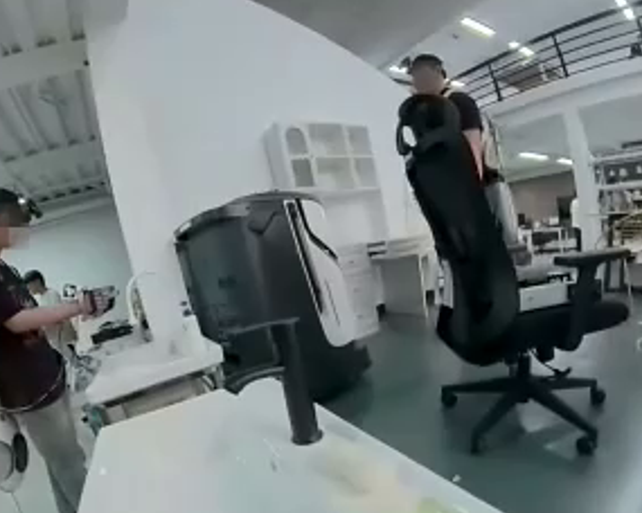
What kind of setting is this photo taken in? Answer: An indoor workshop or lab
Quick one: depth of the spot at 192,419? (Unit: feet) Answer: 1.9 feet, roughly.
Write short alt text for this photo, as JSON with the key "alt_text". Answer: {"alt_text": "Tilted view of a bright indoor workspace with an office chair, white furniture, a large dark machine-like object and several people."}
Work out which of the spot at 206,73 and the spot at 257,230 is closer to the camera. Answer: Going with the spot at 257,230.
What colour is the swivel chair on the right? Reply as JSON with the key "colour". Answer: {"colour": "black"}
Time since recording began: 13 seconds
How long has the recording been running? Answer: 13 seconds
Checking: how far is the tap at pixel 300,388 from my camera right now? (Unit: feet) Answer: Roughly 1.4 feet from the viewpoint.
